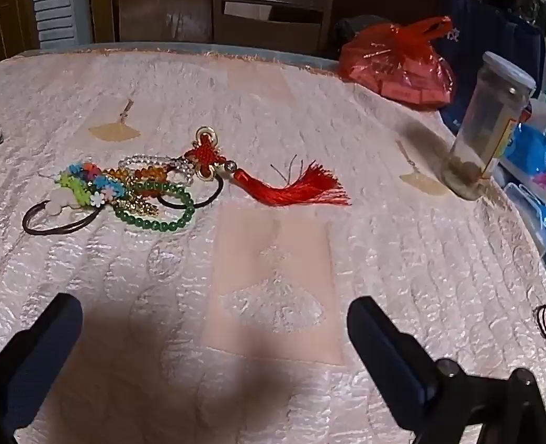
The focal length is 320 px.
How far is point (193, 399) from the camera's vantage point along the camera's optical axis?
0.166m

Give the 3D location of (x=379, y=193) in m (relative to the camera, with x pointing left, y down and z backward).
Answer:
(-0.116, -0.029, -0.334)

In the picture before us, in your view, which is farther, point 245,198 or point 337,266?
point 245,198

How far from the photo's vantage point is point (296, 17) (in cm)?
95.4

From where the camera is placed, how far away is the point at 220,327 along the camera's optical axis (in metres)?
0.203

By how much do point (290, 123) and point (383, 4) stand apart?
3.000 feet

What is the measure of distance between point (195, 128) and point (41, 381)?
34.4 cm

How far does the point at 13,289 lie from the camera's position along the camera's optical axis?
17.9 centimetres

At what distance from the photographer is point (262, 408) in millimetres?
171

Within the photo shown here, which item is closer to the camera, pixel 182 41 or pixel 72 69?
pixel 72 69

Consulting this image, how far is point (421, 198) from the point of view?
34.4cm

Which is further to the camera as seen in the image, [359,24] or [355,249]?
[359,24]

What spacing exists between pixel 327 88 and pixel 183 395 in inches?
19.95

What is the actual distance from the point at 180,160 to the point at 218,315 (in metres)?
0.174

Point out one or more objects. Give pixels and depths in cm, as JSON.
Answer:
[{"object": "pale pink quilted cloth", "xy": [279, 266], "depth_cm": 24.5}]

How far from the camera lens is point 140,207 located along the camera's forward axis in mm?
261

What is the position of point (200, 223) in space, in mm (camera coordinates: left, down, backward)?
(61, 2, -262)

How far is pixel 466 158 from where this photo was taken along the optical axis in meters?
0.357
